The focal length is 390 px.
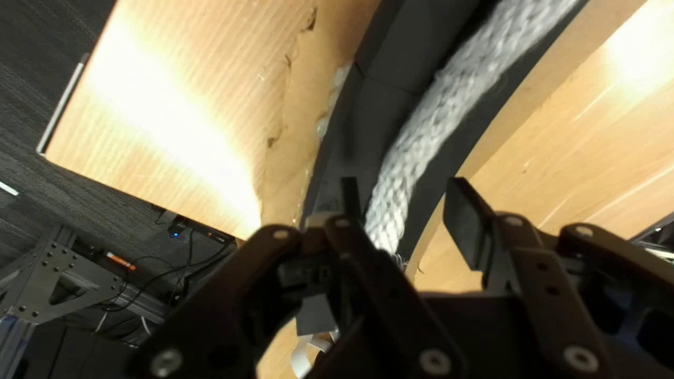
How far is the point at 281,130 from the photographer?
23.6 cm

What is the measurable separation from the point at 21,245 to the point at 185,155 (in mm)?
1604

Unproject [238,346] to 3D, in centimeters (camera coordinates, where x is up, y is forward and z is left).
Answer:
(-3.2, 8.0, 2.1)

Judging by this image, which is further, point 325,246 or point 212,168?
point 212,168

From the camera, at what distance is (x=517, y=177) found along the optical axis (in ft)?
0.987

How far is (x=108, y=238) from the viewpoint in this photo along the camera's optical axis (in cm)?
145.6

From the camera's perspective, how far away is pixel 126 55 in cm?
19.7

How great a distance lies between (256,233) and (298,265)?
0.088 feet

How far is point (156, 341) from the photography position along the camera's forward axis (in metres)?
0.078

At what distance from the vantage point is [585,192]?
12.75 inches

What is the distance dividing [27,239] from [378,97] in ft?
5.585

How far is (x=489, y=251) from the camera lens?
0.406 ft

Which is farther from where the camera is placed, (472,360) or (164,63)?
(164,63)

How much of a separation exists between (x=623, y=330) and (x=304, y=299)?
9.5 centimetres

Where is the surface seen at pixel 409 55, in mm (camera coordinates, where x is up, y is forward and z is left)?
(58, 164, -30)

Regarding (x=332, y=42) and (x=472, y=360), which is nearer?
(x=472, y=360)

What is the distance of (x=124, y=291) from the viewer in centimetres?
161.4

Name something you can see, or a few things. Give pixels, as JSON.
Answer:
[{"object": "rope", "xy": [421, 136]}]
